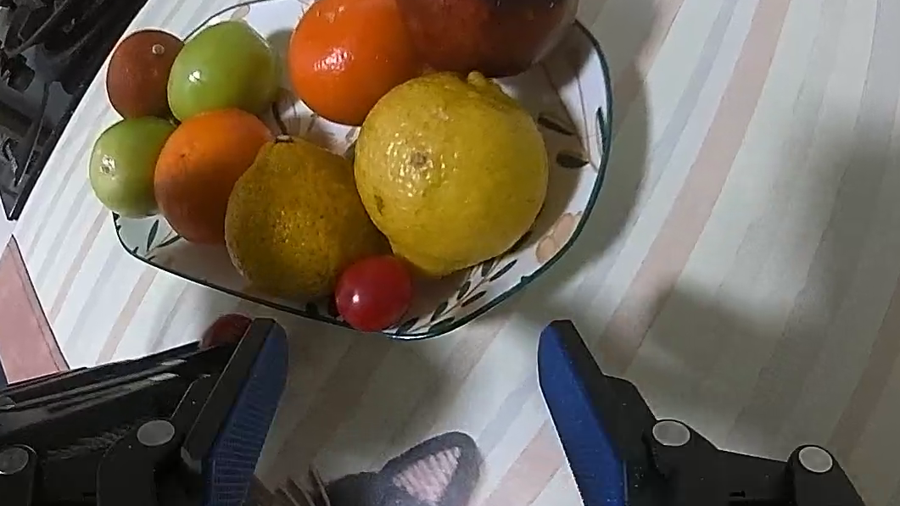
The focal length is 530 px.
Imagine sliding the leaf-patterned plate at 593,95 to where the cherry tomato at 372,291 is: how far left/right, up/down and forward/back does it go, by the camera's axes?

Left: 78 mm; down: 67 mm; back: 12 mm

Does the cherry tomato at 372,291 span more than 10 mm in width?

Yep

